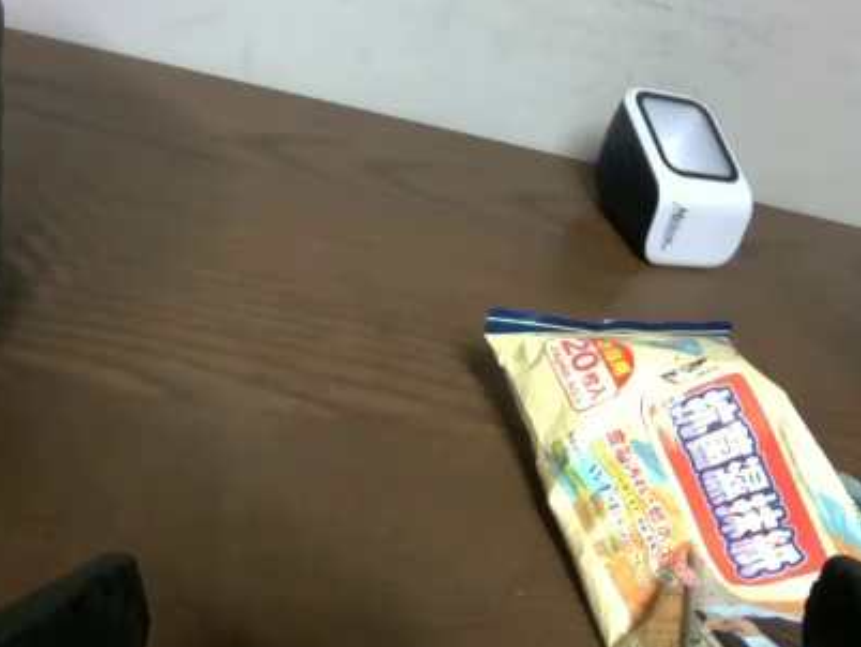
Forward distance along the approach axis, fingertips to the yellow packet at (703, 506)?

Roughly 5.7 inches.

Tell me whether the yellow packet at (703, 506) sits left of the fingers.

No.

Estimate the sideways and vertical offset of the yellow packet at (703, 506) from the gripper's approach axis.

3.6 inches to the right / 4.0 inches down.

